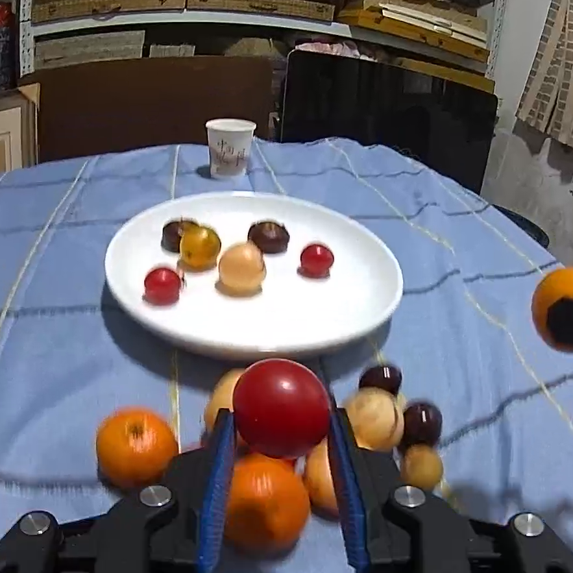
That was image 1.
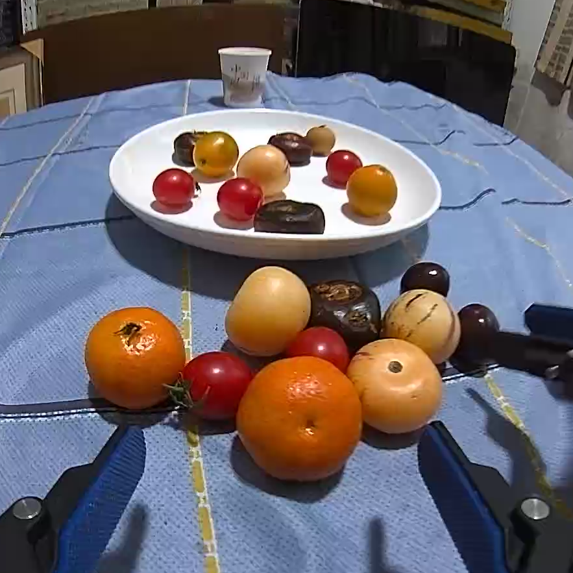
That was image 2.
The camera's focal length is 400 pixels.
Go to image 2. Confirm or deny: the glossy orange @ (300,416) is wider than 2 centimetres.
Yes.
